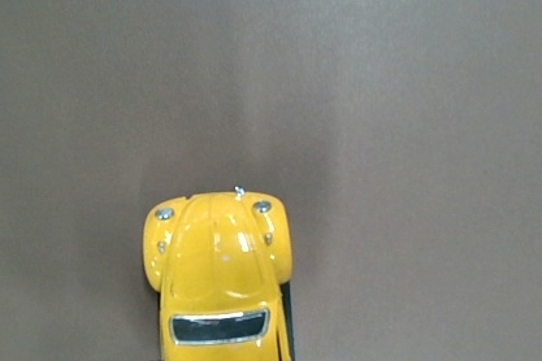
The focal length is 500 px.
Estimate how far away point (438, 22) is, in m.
0.173
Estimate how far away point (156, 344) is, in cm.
18.3
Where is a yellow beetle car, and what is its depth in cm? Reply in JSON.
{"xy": [216, 247], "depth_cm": 14.8}
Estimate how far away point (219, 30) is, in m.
0.171
